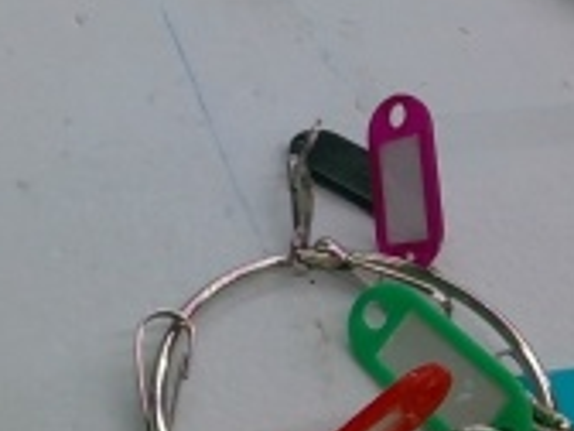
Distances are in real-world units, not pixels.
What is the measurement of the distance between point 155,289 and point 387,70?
13.6cm

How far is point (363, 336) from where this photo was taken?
0.182m

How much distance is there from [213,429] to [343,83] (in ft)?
0.468

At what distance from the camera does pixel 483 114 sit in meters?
0.268

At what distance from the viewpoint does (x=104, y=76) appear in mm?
246

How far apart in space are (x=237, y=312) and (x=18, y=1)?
16.1 centimetres

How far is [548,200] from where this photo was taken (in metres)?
0.240

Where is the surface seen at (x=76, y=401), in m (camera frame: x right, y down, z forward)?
(-0.046, 0.041, 0.162)

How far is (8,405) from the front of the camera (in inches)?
6.25

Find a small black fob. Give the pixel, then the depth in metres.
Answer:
[336,165], 0.228 metres

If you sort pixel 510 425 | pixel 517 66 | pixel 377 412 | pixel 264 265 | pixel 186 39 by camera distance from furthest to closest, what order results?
pixel 517 66 > pixel 186 39 > pixel 264 265 > pixel 510 425 > pixel 377 412

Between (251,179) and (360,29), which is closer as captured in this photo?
(251,179)

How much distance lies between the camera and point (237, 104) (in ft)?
0.813

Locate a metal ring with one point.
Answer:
(353, 412)

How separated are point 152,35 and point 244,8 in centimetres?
4.4

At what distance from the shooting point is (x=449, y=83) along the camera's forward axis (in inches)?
10.92

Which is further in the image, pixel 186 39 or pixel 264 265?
pixel 186 39

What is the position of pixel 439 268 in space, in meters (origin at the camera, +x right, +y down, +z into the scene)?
(0.041, 0.014, 0.210)

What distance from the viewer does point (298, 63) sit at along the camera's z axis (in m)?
0.271
